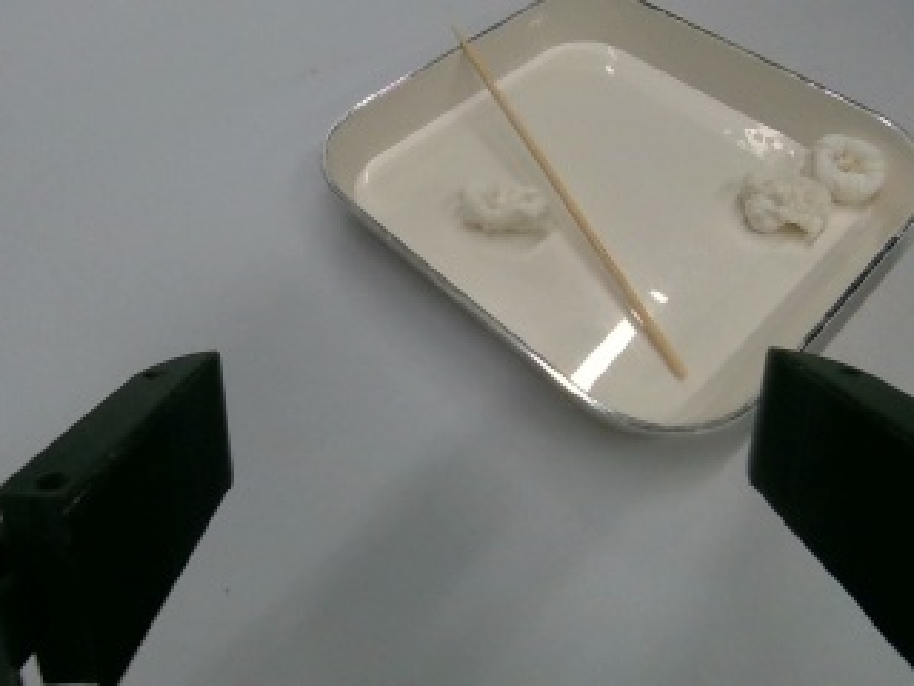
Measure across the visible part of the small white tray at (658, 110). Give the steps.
Physical size: about 15.0 cm
Edges: (480, 50), (818, 331)
Size in the image = sqrt((818 - 480)^2 + (331 - 50)^2) = 440 px
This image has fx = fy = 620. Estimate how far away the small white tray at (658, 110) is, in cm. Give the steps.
Distance from the camera = focal length * physical size / size in the image = 620 * 15.0 / 440 = 21.1 cm
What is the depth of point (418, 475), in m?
0.16
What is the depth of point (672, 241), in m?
0.20
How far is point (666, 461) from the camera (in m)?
0.16
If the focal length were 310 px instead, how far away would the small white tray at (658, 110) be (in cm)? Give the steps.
Distance from the camera = focal length * physical size / size in the image = 310 * 15.0 / 440 = 10.6 cm
